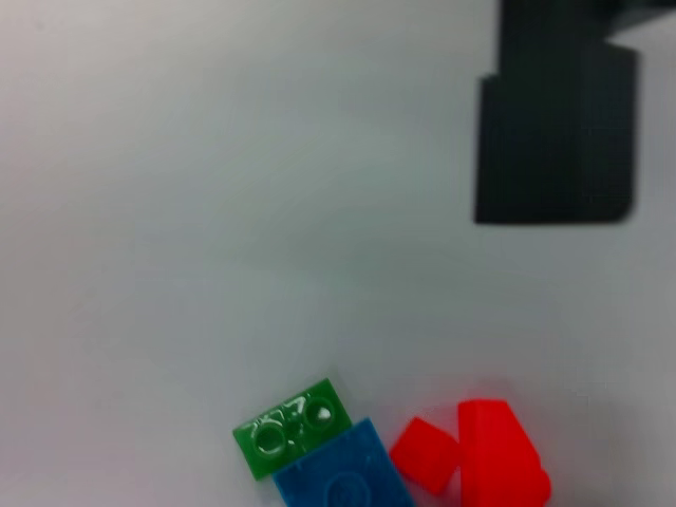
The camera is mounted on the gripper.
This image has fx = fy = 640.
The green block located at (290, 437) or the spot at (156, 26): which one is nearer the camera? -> The green block located at (290, 437).
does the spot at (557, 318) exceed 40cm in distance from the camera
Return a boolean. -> False
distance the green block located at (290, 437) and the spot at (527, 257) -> 9.8cm.
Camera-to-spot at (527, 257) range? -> 21.7cm.
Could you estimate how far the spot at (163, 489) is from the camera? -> 18.4cm.
